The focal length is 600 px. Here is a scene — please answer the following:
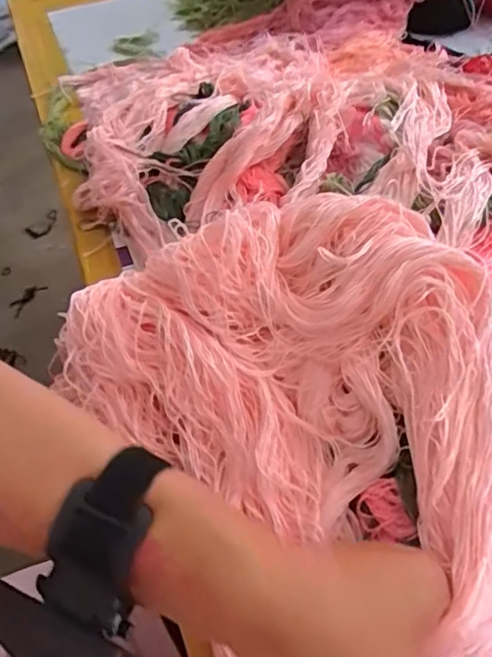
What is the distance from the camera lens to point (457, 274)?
0.359 metres

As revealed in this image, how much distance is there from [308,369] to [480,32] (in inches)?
22.75

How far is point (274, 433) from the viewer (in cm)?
36.4

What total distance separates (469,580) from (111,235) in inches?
15.19

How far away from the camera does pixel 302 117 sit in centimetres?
48.7

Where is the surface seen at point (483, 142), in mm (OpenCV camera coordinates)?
(180, -141, 441)

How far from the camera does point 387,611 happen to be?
0.782ft

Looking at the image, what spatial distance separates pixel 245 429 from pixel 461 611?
0.499ft

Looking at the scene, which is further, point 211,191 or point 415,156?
point 211,191

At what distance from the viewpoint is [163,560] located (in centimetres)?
24.6

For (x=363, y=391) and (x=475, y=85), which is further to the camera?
(x=475, y=85)

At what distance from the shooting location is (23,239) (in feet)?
5.026

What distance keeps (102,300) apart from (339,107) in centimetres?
25.1

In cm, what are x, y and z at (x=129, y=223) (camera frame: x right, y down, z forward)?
(-9.9, -9.0, 51.1)

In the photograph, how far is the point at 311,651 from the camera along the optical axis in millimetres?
234

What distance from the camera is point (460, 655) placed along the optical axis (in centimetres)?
26.4

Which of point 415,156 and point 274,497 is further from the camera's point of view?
point 415,156

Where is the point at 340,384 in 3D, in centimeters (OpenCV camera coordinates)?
(5.8, 3.4, 36.9)

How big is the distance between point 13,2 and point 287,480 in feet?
2.714

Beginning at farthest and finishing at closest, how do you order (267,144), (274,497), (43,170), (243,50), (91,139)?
(43,170)
(243,50)
(91,139)
(267,144)
(274,497)

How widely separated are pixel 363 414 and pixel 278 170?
0.723 ft

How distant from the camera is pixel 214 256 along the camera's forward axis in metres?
0.385

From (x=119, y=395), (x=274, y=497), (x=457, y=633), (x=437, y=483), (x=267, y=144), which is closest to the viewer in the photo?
(x=457, y=633)
